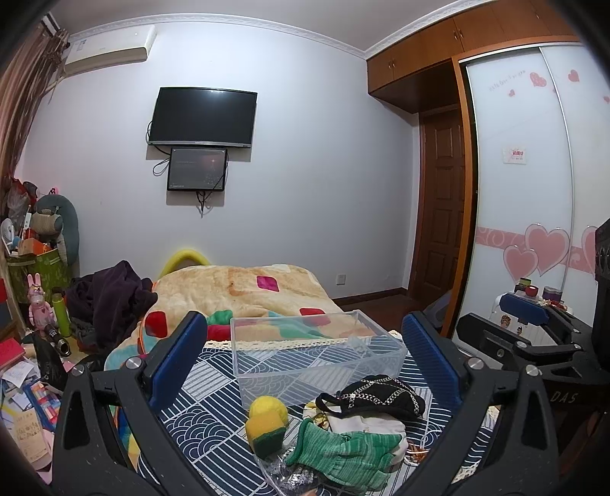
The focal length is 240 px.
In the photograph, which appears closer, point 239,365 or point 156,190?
point 239,365

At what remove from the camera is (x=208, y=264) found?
1.526 metres

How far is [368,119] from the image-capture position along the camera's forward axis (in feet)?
6.195

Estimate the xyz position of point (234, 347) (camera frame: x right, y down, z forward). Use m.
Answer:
(-0.099, 0.139, 0.293)

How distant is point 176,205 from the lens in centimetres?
138.4

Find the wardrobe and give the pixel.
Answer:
[526, 191]

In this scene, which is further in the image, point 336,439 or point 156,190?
point 156,190

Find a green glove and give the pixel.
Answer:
(345, 452)

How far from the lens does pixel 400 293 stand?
2.419m

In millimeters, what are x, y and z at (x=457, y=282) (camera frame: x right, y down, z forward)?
(921, 216, 1199)

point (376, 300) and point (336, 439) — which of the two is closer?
point (336, 439)

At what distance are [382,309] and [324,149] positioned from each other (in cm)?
150.2

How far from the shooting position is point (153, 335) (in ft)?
1.833

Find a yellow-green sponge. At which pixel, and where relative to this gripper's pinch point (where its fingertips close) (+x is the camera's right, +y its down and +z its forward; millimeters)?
(266, 433), offset (-37, 140, 36)

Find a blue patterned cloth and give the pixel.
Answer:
[206,405]

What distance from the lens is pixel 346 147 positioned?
6.056ft

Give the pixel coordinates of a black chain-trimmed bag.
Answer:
(376,391)

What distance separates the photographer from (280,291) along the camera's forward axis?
873 mm

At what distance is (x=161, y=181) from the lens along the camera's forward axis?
130.7cm

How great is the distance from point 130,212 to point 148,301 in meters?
0.982

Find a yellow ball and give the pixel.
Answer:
(269, 406)

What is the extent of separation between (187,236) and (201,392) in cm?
138.1

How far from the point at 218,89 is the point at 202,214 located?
0.895 metres
